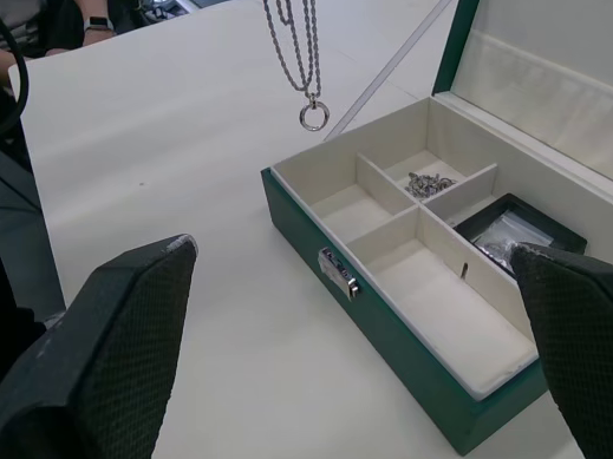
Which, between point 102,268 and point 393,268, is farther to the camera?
point 393,268

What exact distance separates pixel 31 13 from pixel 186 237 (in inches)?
52.84

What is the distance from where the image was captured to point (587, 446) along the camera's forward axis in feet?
0.251

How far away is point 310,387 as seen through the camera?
29.0 cm

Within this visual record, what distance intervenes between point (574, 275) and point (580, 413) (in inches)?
0.93

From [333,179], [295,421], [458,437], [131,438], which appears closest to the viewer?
[131,438]

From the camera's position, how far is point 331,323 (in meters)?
0.320

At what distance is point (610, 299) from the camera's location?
70 mm

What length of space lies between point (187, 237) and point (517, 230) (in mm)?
305

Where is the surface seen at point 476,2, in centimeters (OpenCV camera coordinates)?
(13.5, -18.0, 35.5)

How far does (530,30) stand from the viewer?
0.326 meters

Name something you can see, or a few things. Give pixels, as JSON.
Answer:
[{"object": "chain", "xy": [298, 41]}]

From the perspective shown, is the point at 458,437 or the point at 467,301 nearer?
the point at 458,437

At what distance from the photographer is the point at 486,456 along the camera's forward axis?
0.250 metres

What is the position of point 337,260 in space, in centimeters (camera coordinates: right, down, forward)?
(1.9, 1.9, 28.5)

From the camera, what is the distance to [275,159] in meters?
0.455

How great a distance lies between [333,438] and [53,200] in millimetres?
351

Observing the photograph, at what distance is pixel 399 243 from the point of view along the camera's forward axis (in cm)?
35.1
